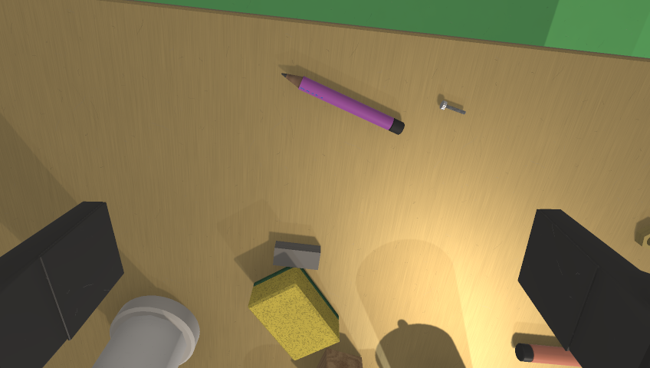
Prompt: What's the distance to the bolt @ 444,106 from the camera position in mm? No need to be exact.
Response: 312

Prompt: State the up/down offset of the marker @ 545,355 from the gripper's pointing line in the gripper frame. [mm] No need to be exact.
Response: 287 down

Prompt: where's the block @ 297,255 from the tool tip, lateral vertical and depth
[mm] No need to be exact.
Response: 30 left / 160 down / 222 forward

